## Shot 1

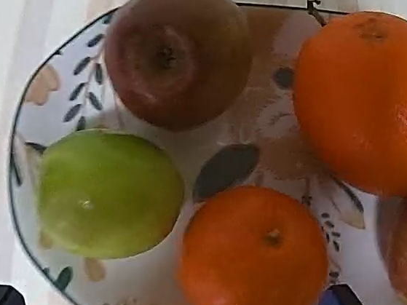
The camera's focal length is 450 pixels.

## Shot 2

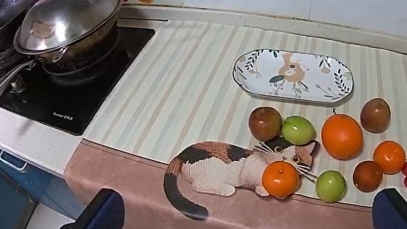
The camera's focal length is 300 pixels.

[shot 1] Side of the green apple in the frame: left.
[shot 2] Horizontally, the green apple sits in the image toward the right.
